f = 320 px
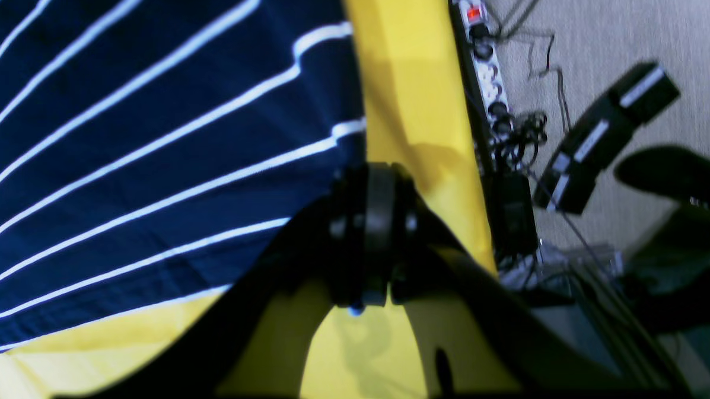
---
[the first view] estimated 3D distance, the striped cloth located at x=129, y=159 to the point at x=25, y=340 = 7.4 inches.
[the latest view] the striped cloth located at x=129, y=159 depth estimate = 6.6 inches.
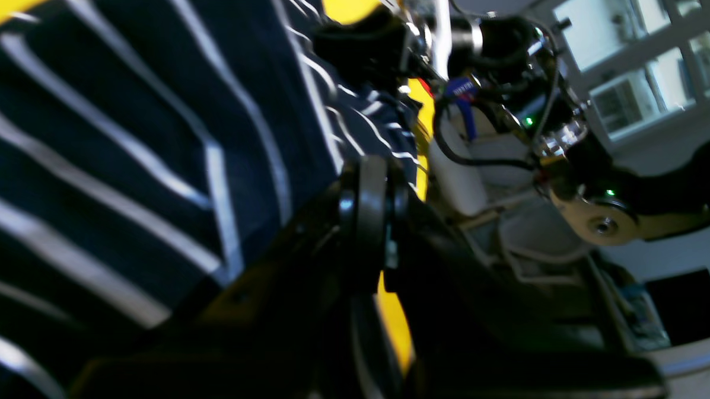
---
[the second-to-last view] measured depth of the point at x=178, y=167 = 6.5 inches.
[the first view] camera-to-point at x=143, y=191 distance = 6.8 inches.
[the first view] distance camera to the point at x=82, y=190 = 7.1 inches.
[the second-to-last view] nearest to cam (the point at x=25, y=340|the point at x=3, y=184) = The point at x=3, y=184.
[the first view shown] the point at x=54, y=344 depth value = 9.2 inches.
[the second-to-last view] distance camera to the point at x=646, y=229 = 32.9 inches.
